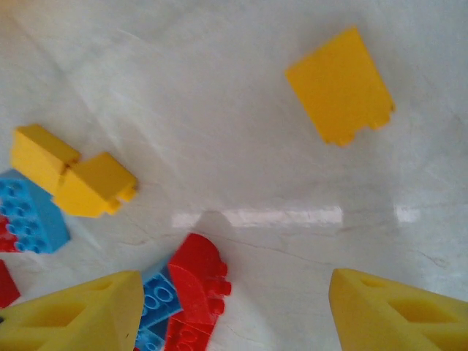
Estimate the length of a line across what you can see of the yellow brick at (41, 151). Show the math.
Actual size ≈ 3.5 cm
Edges: (24, 176), (53, 135)
Size in pixels = sqrt((53 - 24)^2 + (176 - 135)^2) = 50 px
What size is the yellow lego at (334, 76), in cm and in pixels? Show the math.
Actual size ≈ 3.7 cm
Edges: (319, 49), (363, 126)
Size in pixels = sqrt((363 - 319)^2 + (126 - 49)^2) = 89 px
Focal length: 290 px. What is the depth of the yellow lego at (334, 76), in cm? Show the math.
Depth = focal length * actual size / size in pixels = 290 * 3.7 / 89 = 12.1 cm
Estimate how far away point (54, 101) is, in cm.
18.2
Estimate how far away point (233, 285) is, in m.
0.203
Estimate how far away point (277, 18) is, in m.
0.128
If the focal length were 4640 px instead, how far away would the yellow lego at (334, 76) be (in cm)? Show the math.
Depth = focal length * actual size / size in pixels = 4640 * 3.7 / 89 = 192.9 cm
